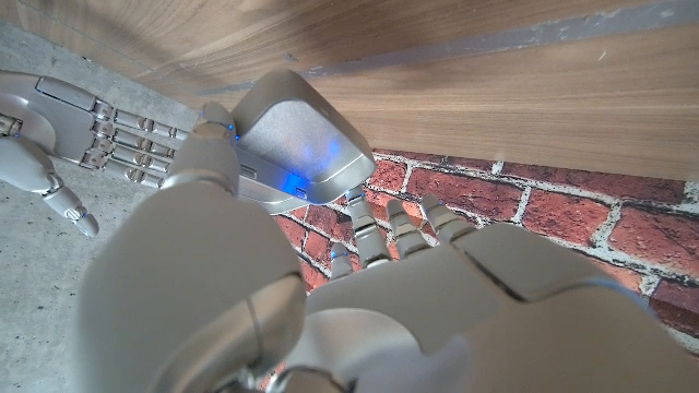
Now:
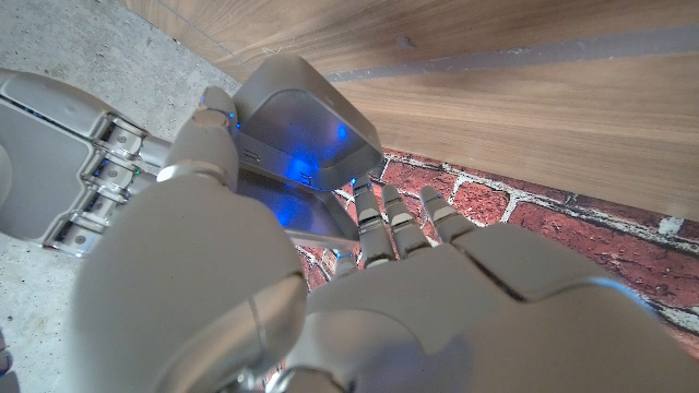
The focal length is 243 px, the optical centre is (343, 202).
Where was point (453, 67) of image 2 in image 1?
[328, 72]
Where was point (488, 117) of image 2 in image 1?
[367, 105]
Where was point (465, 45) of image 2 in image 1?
[328, 57]
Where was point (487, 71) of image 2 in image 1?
[349, 74]
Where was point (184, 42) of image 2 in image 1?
[95, 59]
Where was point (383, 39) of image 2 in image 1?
[275, 54]
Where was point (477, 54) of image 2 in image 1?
[337, 63]
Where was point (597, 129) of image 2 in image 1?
[426, 106]
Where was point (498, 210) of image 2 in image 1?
[401, 177]
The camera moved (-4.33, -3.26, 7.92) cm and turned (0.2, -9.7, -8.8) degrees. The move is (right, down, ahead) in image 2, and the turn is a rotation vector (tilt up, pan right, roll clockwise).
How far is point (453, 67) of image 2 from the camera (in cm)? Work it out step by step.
Same point in image 1: (328, 72)
Lens distortion: small, but non-square pixels can throw off triangulation
Estimated depth ≈ 21.6 cm
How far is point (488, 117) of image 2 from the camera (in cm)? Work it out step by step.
Same point in image 1: (367, 105)
Lens distortion: small, but non-square pixels can throw off triangulation
Estimated depth ≈ 26.3 cm
